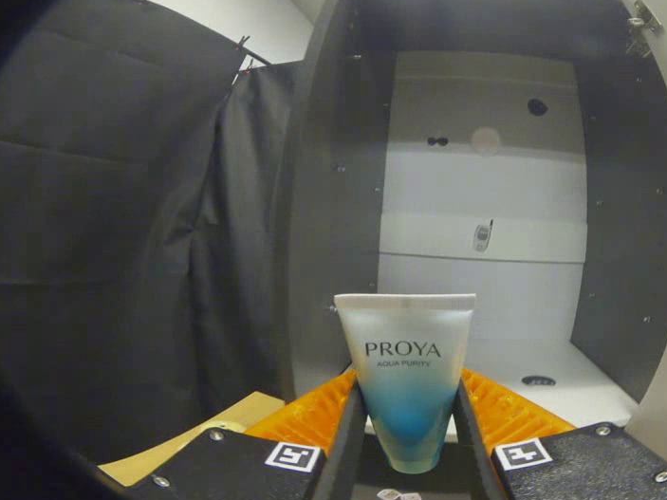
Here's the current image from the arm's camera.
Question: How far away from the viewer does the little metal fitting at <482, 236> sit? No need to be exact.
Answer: Depth: 0.44m.

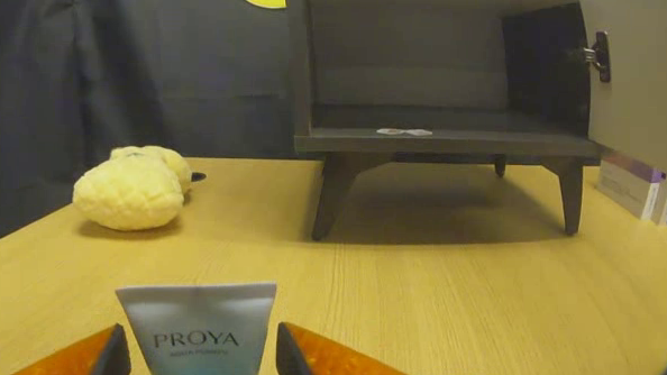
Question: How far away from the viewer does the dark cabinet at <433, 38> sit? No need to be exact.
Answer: Depth: 0.56m.

